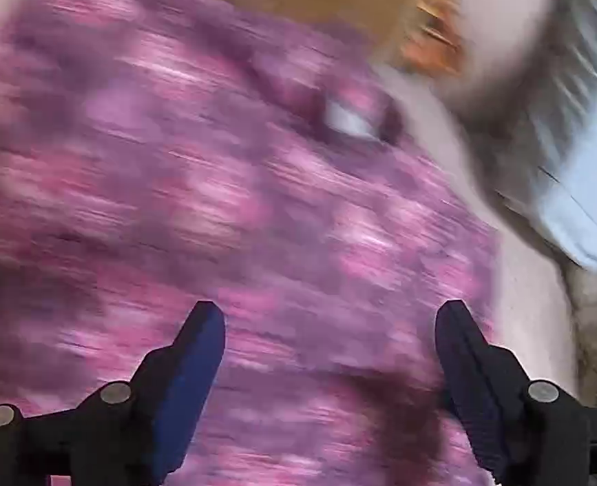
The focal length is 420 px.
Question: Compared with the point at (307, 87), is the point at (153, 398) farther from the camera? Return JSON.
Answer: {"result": false}

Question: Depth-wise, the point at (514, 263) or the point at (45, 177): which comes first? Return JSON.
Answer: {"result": "point at (45, 177)"}

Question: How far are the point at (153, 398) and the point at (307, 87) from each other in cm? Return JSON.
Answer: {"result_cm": 22.5}

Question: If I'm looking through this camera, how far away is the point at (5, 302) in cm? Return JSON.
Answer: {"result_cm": 14.8}

